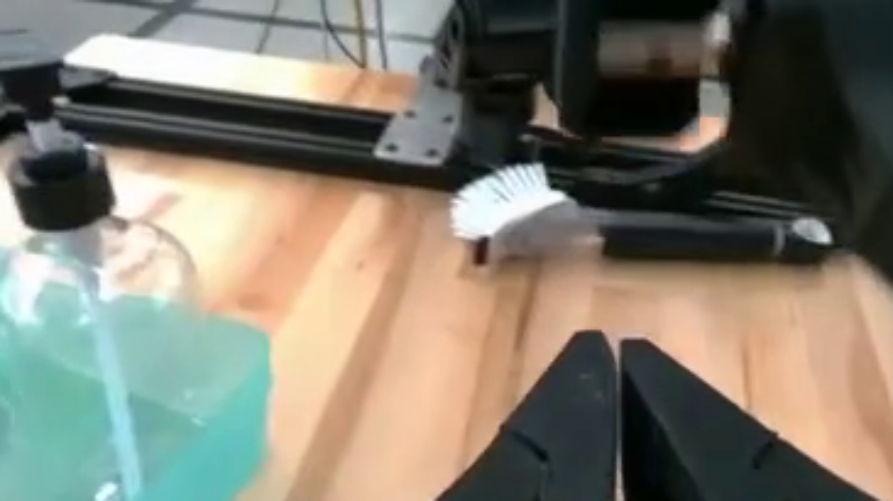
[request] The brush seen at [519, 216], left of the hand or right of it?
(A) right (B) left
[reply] (B)
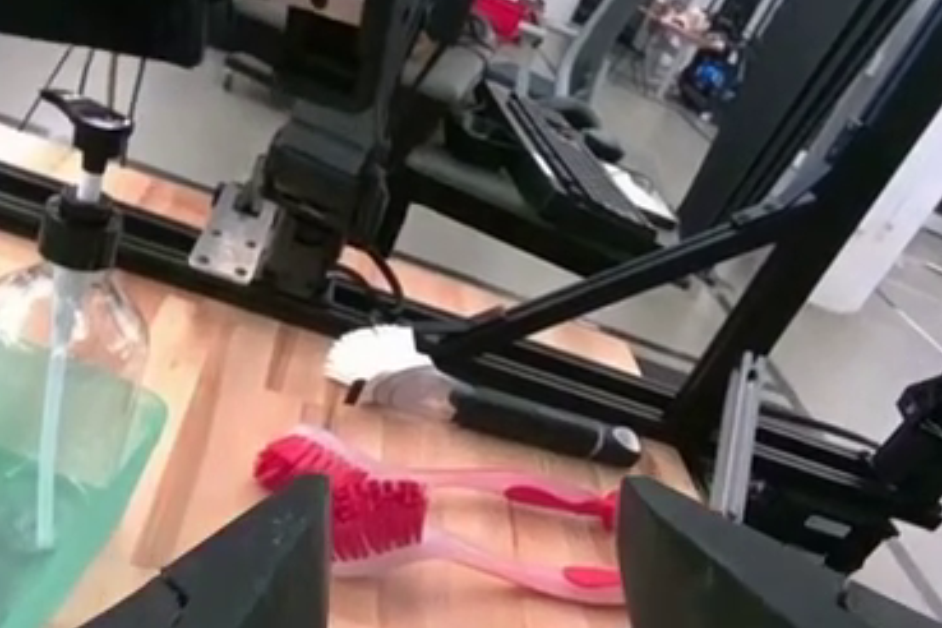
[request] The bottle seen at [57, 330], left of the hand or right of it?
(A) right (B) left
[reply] (B)
